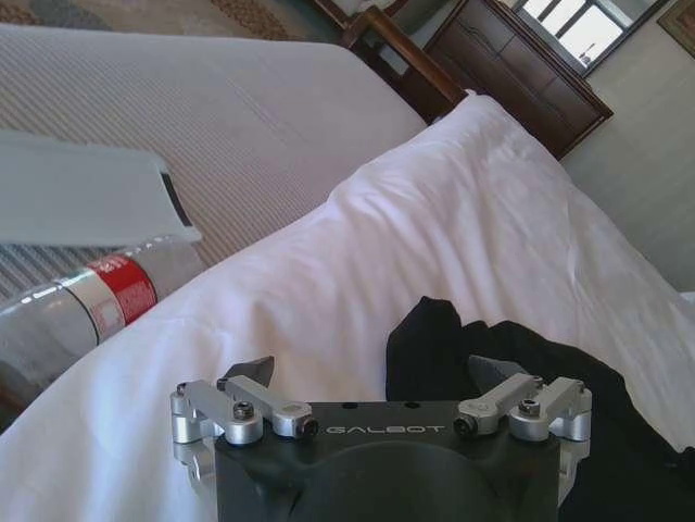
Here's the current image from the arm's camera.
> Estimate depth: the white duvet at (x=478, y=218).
Its depth is about 57.0 cm.
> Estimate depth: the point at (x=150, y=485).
Its depth is about 16.6 cm.
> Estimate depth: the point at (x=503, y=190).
Its depth is about 78.9 cm.
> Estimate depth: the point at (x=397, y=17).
Its depth is about 260.6 cm.
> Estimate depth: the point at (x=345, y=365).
Its depth is about 26.6 cm.
